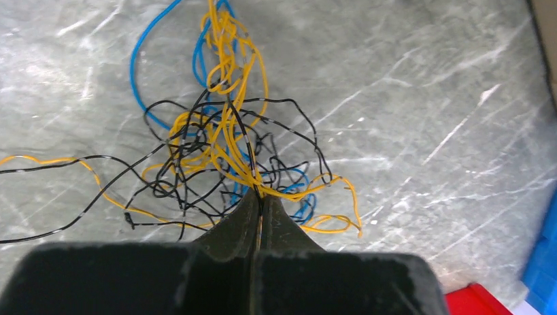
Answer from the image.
Tell which is farther away: the surface at <390, 81> or the surface at <249, 54>. Reply in plain English. Answer: Seen from the camera, of the surface at <390, 81> and the surface at <249, 54> the further one is the surface at <390, 81>.
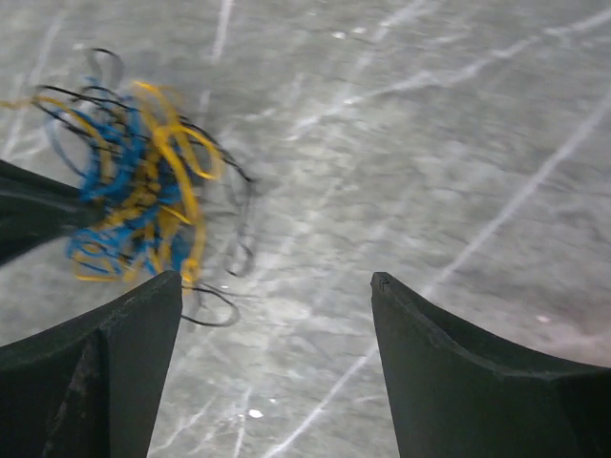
Tell which is farther away: the surface at <431, 396> or the surface at <246, 416>. Reply in plain English. Answer: Seen from the camera, of the surface at <431, 396> and the surface at <246, 416> the further one is the surface at <246, 416>.
